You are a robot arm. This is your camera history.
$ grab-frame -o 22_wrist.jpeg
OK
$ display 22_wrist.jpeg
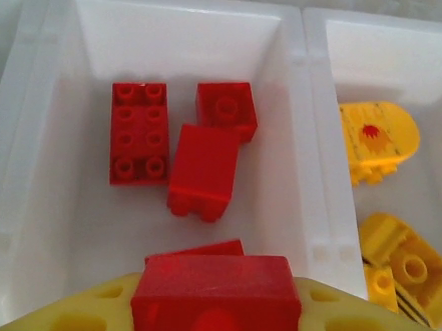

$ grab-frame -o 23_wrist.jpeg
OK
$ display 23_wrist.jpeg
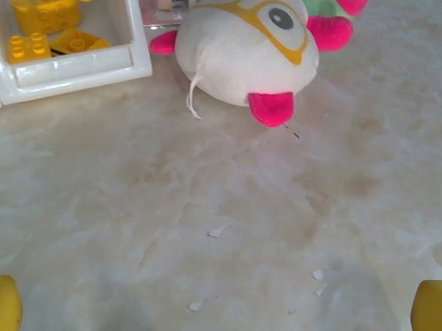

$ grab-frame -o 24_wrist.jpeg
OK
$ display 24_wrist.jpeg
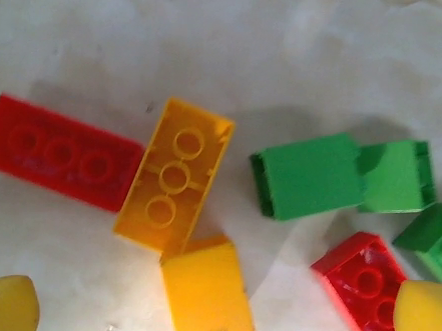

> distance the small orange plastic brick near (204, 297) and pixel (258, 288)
roughly 4.2 centimeters
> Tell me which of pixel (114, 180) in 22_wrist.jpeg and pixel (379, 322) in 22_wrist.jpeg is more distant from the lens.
Pixel (114, 180) in 22_wrist.jpeg.
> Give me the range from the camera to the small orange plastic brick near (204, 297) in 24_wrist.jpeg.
I'd say 15.9 centimeters.
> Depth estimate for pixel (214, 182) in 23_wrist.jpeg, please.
It's about 29.9 centimeters away.
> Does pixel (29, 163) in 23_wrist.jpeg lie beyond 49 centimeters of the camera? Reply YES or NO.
NO
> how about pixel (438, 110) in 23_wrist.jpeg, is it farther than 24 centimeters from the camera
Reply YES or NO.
YES
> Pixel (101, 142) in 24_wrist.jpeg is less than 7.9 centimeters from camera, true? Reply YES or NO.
NO
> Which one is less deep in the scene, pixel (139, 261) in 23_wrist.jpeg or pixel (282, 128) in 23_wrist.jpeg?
I'd say pixel (139, 261) in 23_wrist.jpeg.
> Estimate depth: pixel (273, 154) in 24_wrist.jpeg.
16.6 centimeters from the camera.
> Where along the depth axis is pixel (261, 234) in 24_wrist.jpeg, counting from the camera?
About 19.5 centimeters from the camera.
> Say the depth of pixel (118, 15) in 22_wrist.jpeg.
That's 18.9 centimeters.
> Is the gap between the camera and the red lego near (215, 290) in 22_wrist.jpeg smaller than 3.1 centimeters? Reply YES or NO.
NO
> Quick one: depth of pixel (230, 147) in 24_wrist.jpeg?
Close to 19.5 centimeters.
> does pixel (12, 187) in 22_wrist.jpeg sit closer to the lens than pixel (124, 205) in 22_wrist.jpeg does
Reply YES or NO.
YES
